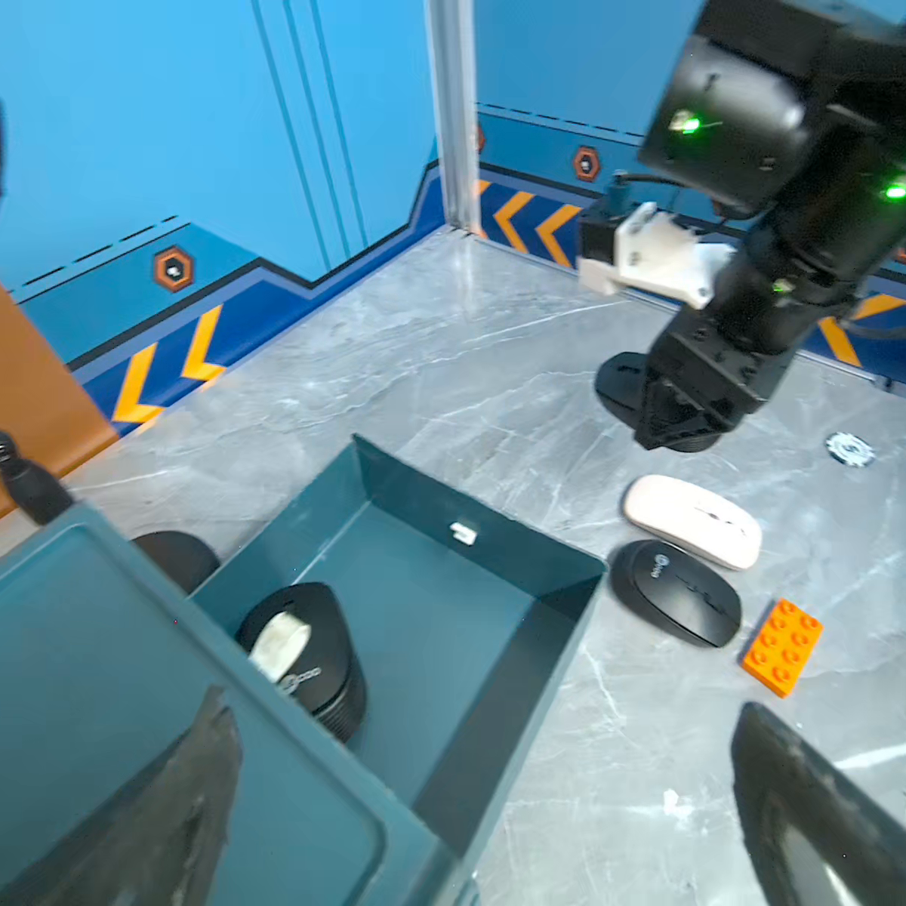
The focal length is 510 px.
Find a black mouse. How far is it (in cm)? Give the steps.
Location: (668, 587)
Edges: (658, 624), (697, 559)
Size in pixels = √((697 - 658)² + (624 - 559)²) = 76 px
Real size ≈ 5.7 cm
Depth = focal length · real size / size in pixels = 510 · 5.7 / 76 = 38.2 cm
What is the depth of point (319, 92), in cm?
60.1
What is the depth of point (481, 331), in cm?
64.1
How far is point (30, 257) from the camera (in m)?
0.45
